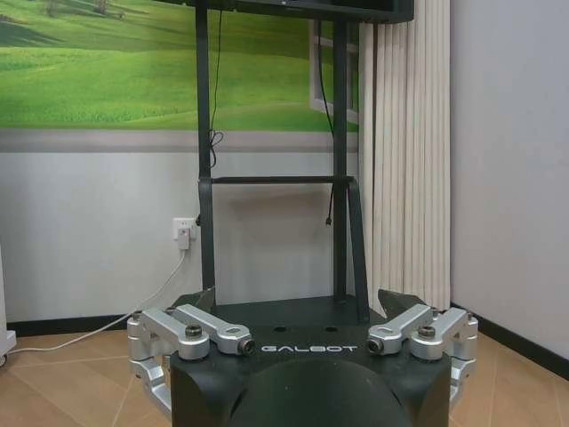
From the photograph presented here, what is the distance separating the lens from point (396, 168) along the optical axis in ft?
4.44

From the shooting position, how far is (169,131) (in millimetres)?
1323

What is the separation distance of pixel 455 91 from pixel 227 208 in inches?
40.42

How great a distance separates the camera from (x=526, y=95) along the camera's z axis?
1.09 metres

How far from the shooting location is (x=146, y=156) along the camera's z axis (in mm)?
1316

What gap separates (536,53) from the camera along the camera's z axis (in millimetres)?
1051

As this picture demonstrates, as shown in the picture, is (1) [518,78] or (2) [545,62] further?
(1) [518,78]

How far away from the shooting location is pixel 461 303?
1360 millimetres

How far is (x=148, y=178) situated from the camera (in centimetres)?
132.4

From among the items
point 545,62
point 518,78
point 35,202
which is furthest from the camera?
point 35,202

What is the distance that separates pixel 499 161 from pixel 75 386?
1.51m

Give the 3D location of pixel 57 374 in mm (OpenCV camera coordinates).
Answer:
(-669, 474, 1030)

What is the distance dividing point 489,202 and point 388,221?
35.6 centimetres

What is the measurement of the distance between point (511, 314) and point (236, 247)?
1013 millimetres

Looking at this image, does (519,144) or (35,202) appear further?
(35,202)

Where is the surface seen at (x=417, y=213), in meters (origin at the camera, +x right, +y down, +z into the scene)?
(0.545, -0.011, 1.382)

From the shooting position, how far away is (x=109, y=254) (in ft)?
4.35

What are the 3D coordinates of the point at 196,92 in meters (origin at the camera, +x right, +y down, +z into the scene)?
(-0.322, -0.475, 1.328)

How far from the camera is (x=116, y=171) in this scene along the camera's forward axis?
130.1 centimetres

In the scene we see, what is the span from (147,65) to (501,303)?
1547 mm

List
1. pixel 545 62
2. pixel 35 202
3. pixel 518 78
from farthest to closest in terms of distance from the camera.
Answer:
pixel 35 202 → pixel 518 78 → pixel 545 62

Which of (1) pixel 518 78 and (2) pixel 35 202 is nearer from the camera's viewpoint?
(1) pixel 518 78

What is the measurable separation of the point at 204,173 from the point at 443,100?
967 millimetres
